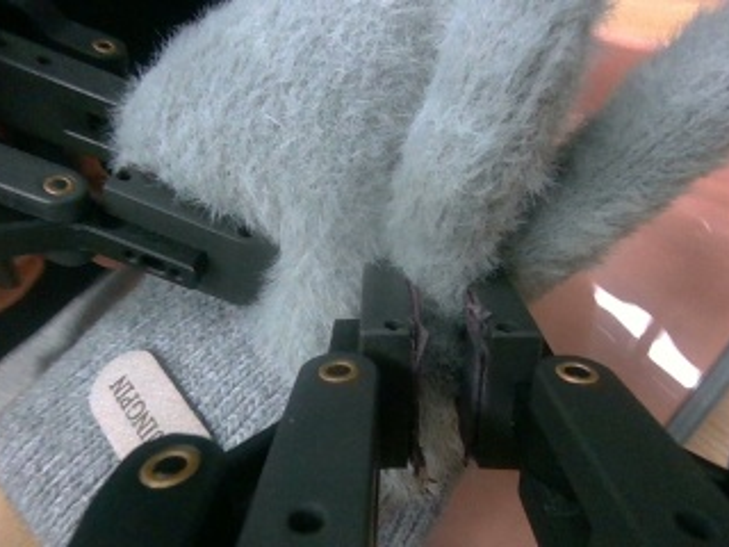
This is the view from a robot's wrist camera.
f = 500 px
Query: What is the distance between the camera and pixel [226, 117] in mm?
Result: 110
Query: What is the distance between the camera and pixel [698, 288] in mm?
Result: 194
Query: What is the distance between the camera and pixel [185, 251] in mm?
Result: 112
Query: What is the distance between the camera and pixel [17, 87] in mm?
Result: 122
